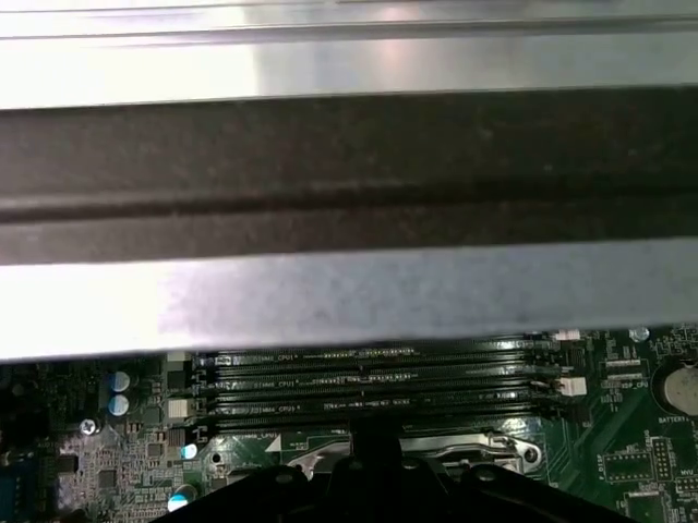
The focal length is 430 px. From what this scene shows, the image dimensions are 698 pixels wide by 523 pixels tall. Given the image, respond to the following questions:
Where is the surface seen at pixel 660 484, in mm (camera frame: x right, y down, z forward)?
(127, 89, 174)

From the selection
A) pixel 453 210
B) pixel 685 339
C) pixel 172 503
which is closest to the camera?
pixel 453 210

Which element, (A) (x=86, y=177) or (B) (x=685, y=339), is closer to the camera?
(A) (x=86, y=177)

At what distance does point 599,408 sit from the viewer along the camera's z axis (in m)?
0.177

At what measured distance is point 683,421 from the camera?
178 mm

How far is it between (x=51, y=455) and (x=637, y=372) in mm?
242

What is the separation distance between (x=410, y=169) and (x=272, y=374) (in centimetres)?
15.5

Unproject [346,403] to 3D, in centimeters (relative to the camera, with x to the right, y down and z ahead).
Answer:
(-0.1, 5.5, 17.3)

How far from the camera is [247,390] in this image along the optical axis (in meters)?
0.173

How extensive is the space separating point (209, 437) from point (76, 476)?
5.5 cm

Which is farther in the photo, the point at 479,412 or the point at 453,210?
the point at 479,412

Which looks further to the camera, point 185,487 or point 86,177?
point 185,487

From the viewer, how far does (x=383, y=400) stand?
17.4 centimetres

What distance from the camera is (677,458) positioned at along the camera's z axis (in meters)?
0.175

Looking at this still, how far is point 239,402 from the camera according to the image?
0.172 metres

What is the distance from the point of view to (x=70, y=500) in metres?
0.167

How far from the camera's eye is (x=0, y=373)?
163 mm

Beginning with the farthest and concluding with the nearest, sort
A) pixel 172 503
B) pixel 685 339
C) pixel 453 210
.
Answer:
pixel 685 339 > pixel 172 503 > pixel 453 210

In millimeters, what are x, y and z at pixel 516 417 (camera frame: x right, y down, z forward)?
(68, 61, 174)

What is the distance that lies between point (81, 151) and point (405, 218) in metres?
0.026

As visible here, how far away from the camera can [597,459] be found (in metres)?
0.174

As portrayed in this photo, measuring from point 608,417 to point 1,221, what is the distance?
0.681 ft

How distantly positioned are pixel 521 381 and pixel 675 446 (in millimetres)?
70
